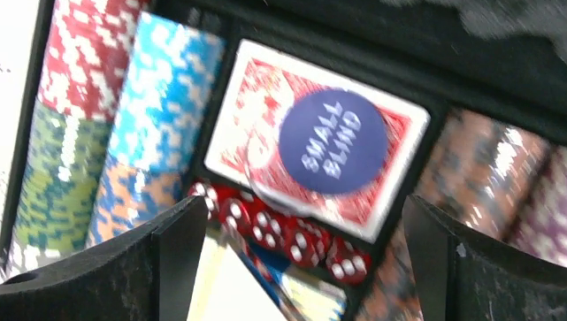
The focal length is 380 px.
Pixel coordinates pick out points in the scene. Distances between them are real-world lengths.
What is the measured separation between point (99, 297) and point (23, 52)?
229 mm

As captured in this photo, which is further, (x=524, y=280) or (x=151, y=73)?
(x=151, y=73)

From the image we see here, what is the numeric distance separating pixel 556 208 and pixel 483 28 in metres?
0.073

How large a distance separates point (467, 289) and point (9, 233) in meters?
0.242

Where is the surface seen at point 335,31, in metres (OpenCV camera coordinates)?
(0.021, -0.052, 0.153)

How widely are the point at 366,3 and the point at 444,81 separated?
42 mm

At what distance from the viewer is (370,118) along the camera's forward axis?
15.9 centimetres

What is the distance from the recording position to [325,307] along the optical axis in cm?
18.7

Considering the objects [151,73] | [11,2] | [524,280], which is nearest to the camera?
[524,280]

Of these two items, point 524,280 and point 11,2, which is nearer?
point 524,280

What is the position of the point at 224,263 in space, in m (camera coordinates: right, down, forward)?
(-0.029, 0.051, 0.192)

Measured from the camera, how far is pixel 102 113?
195 millimetres

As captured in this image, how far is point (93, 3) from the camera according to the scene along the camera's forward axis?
0.174m

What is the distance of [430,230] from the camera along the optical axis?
10.9cm

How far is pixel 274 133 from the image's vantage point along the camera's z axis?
0.181 meters

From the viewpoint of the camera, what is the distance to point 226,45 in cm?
18.0

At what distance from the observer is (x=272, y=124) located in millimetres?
180

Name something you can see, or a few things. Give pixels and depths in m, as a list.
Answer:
- red card deck (252, 109): 0.182 m
